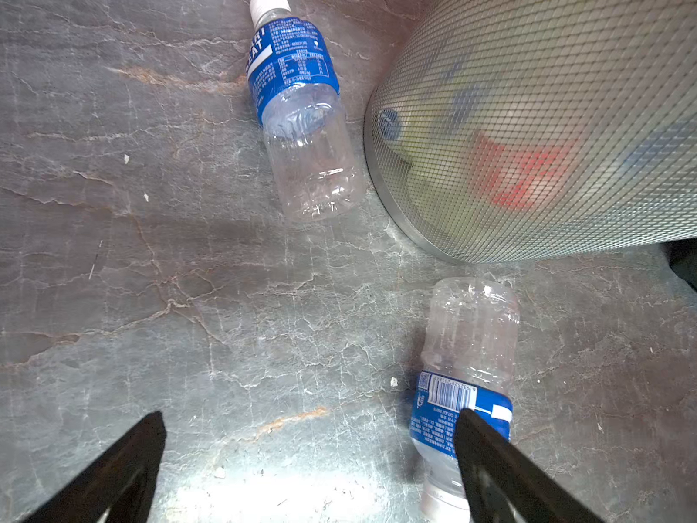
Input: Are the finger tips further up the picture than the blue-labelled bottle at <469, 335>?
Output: No.
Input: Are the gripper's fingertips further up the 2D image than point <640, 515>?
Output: Yes.
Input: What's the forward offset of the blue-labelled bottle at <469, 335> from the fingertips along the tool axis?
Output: 10.2 centimeters.
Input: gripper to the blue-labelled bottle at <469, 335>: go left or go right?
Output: Right.
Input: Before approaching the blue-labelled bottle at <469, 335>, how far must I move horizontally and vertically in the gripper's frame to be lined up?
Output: Right: 11.5 centimeters, down: 5.2 centimeters.
